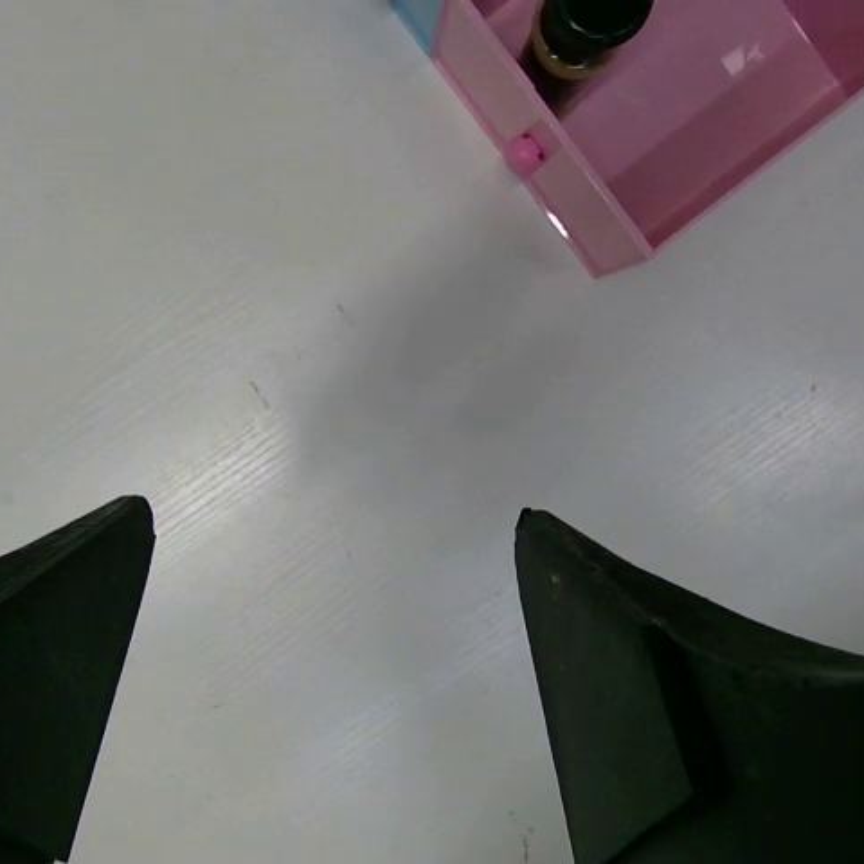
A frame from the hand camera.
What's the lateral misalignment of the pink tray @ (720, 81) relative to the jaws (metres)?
0.197 right
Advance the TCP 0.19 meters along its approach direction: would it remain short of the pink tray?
yes
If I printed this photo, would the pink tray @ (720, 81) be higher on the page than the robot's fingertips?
yes
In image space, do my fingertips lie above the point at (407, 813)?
yes
